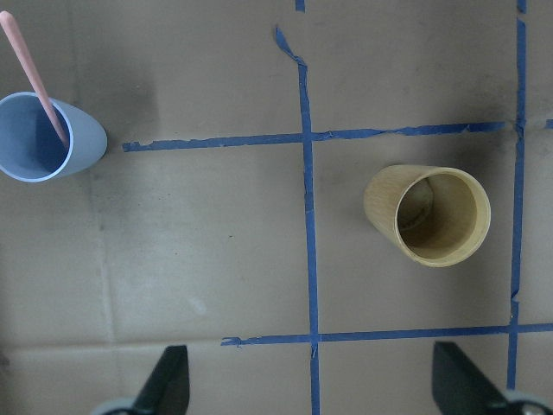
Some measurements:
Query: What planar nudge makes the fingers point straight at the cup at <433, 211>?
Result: right by 157 millimetres and up by 28 millimetres
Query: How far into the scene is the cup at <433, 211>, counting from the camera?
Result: 437 millimetres
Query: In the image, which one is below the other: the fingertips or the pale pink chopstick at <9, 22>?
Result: the fingertips
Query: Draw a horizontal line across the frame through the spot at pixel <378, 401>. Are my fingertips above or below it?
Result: above
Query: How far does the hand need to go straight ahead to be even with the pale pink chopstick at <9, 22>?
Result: 108 millimetres
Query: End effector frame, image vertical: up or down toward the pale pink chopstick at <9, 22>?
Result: up
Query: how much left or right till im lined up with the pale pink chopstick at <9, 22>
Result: left by 183 millimetres
